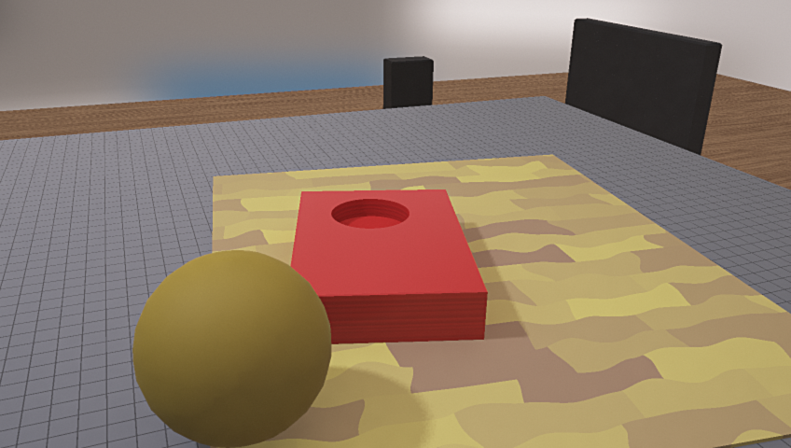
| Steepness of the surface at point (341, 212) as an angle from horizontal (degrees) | 90° |
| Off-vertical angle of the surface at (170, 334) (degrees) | 39° |
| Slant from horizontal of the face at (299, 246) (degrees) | 0° |
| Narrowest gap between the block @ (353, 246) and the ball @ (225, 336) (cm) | 2.0 cm |
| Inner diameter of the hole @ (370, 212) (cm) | 4.3 cm |
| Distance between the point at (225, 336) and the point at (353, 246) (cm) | 13.4 cm |
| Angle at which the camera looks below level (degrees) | 23° |
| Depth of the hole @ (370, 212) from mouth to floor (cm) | 1.1 cm |
